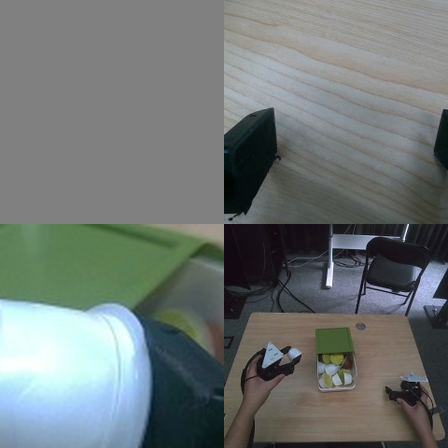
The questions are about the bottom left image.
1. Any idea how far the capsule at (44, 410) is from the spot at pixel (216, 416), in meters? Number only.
0.027
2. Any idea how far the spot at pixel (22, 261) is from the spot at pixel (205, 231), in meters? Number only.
0.302
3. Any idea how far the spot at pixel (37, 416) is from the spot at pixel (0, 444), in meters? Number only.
0.008
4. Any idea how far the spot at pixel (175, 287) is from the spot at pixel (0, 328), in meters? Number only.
0.240
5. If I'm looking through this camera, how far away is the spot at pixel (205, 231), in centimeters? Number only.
53.8
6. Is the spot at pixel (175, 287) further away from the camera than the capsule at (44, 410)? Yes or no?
yes
